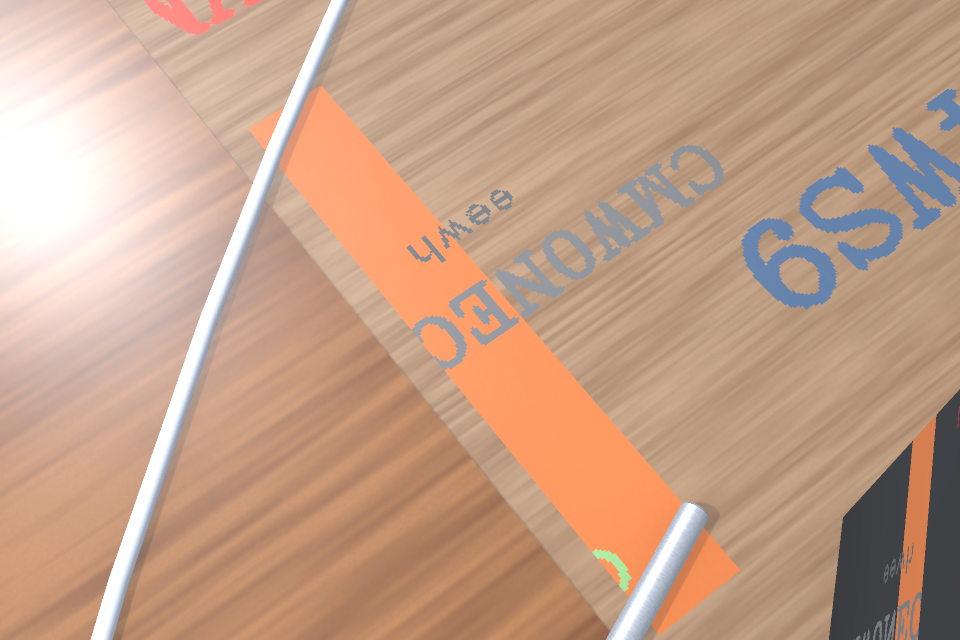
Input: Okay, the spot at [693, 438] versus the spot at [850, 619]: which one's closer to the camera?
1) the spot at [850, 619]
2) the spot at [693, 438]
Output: 1) the spot at [850, 619]
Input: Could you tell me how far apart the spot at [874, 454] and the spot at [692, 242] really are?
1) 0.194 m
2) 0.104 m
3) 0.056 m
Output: 3) 0.056 m
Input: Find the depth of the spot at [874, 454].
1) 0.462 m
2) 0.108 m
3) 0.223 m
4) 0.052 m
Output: 3) 0.223 m
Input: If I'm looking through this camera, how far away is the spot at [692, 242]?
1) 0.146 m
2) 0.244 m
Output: 2) 0.244 m
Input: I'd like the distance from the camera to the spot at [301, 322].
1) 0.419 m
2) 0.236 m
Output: 2) 0.236 m
